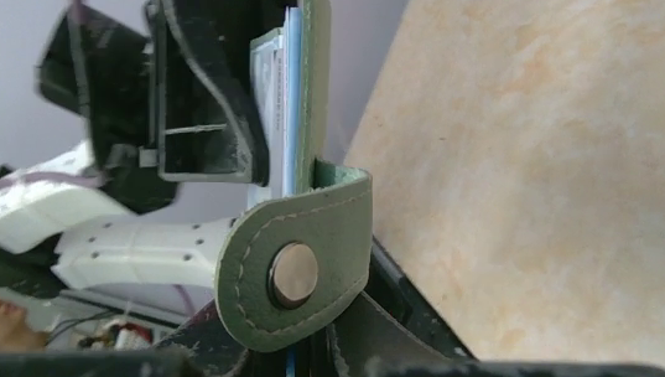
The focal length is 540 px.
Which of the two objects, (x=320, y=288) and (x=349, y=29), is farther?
(x=349, y=29)

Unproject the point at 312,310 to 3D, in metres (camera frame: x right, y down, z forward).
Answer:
(-0.003, 0.019, 0.085)

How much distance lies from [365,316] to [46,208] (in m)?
0.443

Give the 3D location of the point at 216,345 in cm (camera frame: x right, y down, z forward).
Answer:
(-1.6, 2.2, 7.5)

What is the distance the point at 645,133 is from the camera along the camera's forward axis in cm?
31.8

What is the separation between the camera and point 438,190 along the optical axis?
0.520 metres

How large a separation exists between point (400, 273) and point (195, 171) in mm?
331

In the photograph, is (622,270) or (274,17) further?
(622,270)

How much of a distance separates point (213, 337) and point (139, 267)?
0.485 m

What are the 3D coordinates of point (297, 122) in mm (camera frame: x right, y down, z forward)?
(-7, -14, 111)

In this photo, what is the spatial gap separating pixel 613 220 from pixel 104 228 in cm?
45.5

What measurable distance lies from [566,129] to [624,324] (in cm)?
14.4

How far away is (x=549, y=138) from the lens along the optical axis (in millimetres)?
395

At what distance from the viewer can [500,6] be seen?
518 millimetres

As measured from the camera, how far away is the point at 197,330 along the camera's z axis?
0.082m

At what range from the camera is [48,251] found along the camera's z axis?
0.527 meters

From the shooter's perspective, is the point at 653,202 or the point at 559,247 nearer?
the point at 653,202

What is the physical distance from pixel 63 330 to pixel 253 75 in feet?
2.255

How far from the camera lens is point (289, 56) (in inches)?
4.44

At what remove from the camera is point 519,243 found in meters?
0.391

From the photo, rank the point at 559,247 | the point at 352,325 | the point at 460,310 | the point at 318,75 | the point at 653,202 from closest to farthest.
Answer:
the point at 352,325
the point at 318,75
the point at 653,202
the point at 559,247
the point at 460,310

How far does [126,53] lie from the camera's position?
322 millimetres

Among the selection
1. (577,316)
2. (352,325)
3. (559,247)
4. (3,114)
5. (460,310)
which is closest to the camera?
(352,325)
